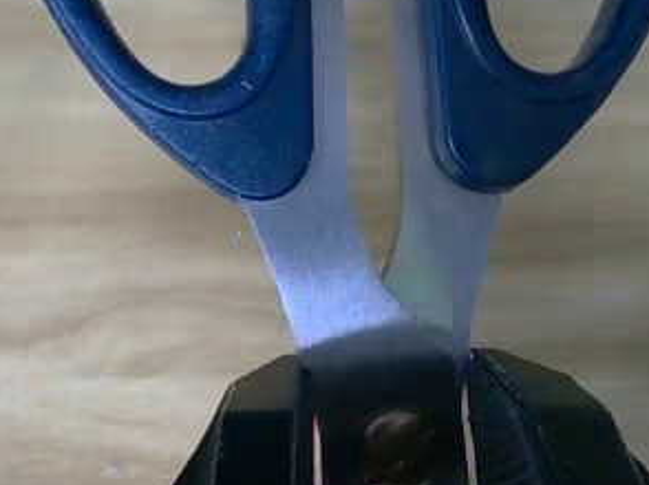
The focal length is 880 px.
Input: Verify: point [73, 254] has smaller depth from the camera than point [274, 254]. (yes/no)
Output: no
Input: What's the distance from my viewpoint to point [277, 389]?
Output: about 86mm
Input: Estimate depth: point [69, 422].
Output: about 154mm
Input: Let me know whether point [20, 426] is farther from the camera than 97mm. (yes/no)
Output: yes
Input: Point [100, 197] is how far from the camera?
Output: about 165mm
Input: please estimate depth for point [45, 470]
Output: about 152mm
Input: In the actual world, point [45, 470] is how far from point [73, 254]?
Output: about 40mm
